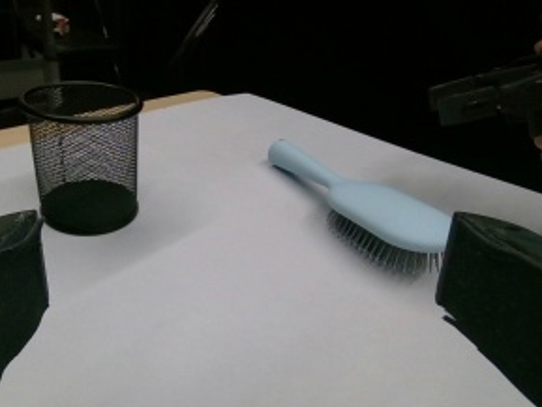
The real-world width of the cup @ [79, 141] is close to 3 inches.
